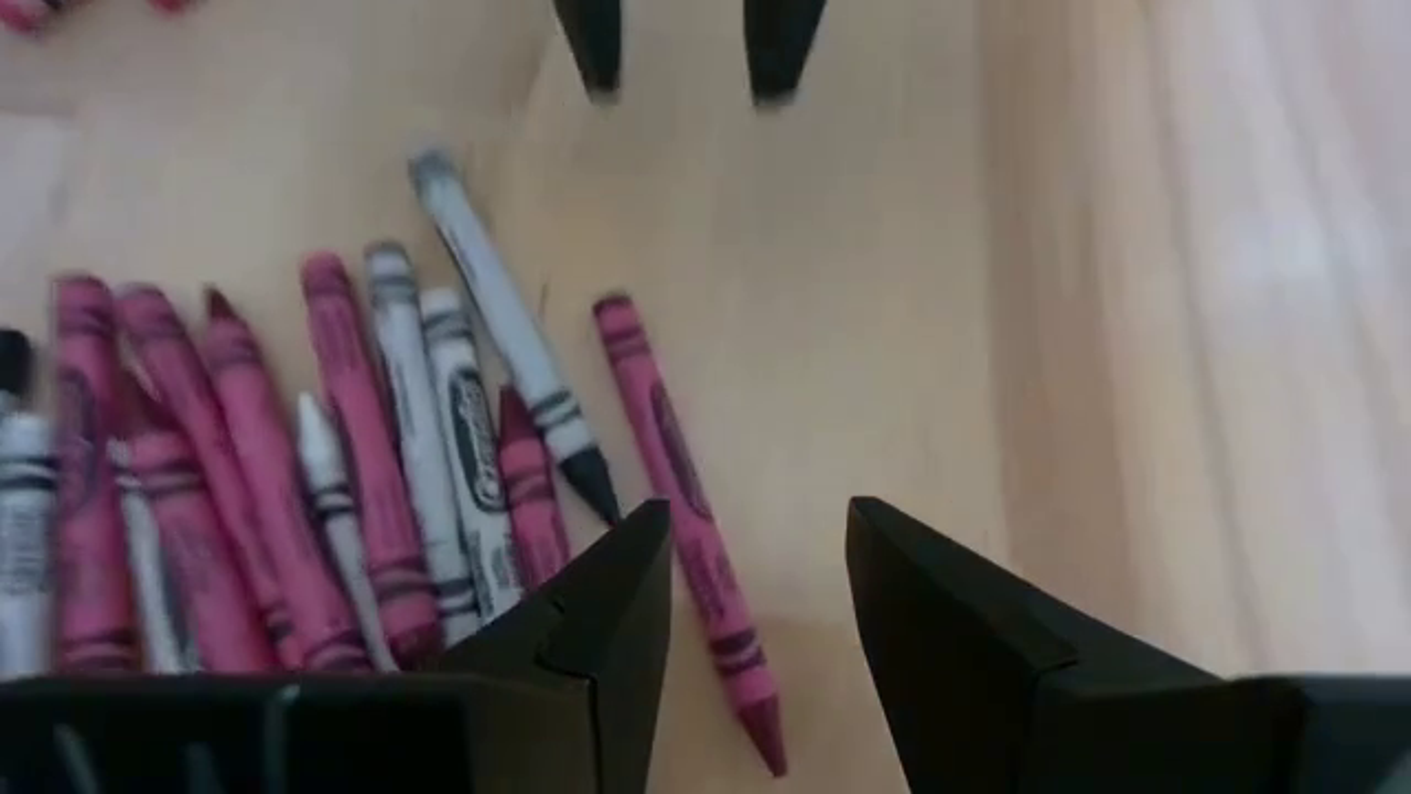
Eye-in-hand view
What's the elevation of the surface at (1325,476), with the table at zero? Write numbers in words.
zero inches
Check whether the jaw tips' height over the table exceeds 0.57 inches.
yes
